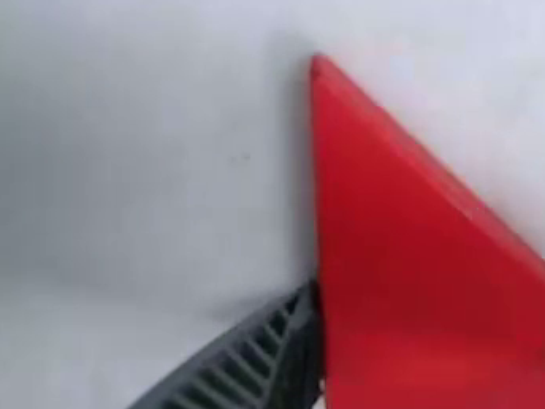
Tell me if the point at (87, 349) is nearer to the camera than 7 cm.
no
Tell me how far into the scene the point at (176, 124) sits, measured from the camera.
roughly 10.4 cm
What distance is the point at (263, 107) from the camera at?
roughly 10.1 cm
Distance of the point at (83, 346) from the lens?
roughly 12.8 cm
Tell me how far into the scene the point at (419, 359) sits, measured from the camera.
roughly 11.1 cm
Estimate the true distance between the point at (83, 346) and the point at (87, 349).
roughly 0.1 cm
